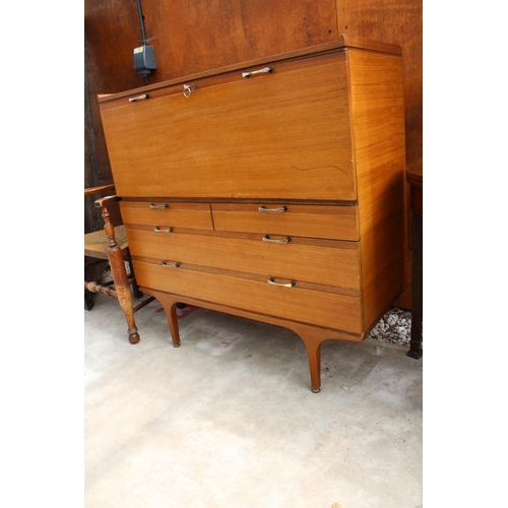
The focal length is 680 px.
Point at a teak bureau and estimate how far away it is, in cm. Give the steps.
Position in the image: (269, 189)
Edge pixels: (111, 165), (403, 207)
Apparent size = sqrt((403 - 111)^2 + (207 - 165)^2) = 295 px
Real size: about 99.7 cm
Distance = focal length * real size / apparent size = 680 * 99.7 / 295 = 229.8 cm
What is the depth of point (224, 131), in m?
2.298
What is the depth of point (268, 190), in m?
2.253
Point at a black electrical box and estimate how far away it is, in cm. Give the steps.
Position in the image: (144, 60)
Edge pixels: (143, 76), (144, 46)
Apparent size = sqrt((144 - 143)^2 + (76 - 46)^2) = 30 px
Real size: about 14.2 cm
Distance = focal length * real size / apparent size = 680 * 14.2 / 30 = 321.9 cm
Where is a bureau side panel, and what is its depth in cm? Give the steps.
Position in the image: (378, 176)
Edge pixels: (376, 54), (382, 312)
Apparent size = sqrt((382 - 376)^2 + (312 - 54)^2) = 258 px
Real size: about 85.7 cm
Distance = focal length * real size / apparent size = 680 * 85.7 / 258 = 225.9 cm
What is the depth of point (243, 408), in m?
2.413
